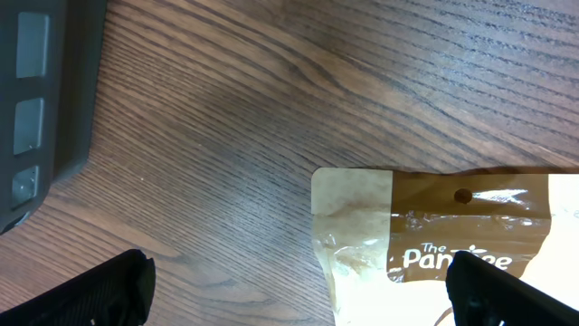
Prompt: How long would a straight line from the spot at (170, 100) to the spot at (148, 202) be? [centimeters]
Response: 7.5

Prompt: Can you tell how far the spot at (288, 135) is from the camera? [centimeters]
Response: 16.4

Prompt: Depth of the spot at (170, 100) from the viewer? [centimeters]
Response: 17.1

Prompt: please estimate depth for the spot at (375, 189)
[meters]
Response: 0.159

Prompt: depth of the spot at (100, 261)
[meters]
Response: 0.231

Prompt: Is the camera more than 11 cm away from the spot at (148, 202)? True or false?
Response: true

